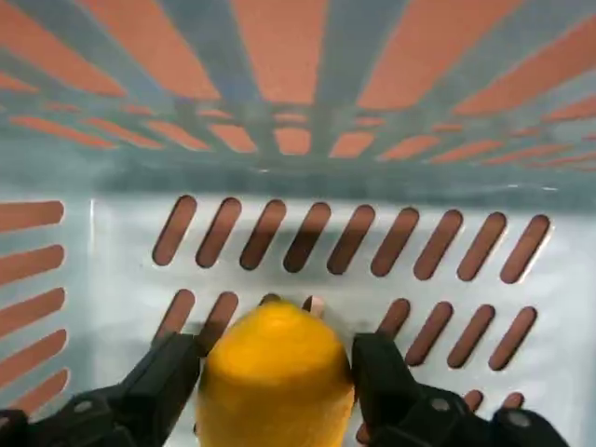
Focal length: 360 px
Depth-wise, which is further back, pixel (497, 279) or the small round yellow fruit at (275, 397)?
pixel (497, 279)
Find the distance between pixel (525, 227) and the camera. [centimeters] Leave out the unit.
17.7
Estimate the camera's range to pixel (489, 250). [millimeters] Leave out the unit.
178
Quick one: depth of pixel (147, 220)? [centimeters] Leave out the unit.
17.6
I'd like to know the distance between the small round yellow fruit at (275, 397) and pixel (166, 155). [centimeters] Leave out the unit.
11.3
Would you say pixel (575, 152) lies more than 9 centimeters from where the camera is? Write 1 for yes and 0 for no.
1
